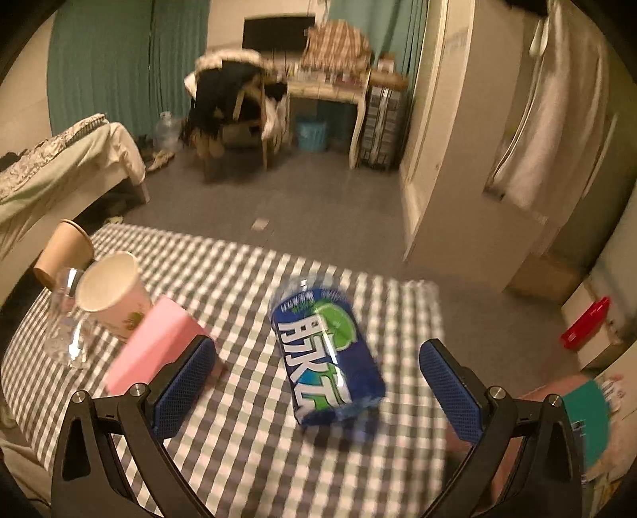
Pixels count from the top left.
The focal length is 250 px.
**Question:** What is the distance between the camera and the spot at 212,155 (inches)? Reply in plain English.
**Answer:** I'd say 63.4 inches.

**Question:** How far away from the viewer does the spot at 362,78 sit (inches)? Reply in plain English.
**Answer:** It's 62.0 inches away.

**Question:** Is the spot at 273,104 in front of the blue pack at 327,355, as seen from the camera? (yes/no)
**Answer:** No.

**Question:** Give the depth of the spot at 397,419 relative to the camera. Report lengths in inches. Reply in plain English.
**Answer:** Estimated at 6.8 inches.

